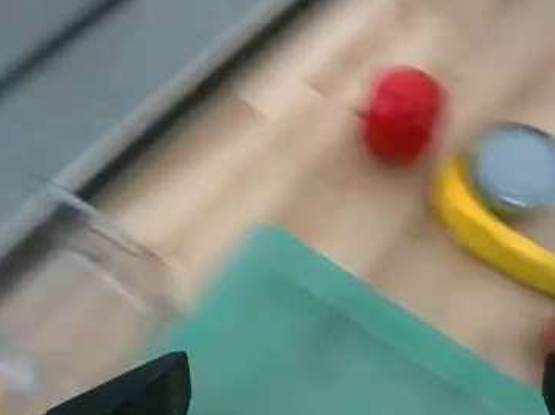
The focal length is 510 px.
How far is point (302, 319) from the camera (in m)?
0.418
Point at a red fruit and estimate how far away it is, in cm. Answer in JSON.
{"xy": [401, 114], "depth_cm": 40.6}
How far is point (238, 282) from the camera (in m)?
0.428
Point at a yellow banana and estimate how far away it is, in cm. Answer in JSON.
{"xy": [540, 268], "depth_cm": 40.9}
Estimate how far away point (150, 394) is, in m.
0.087
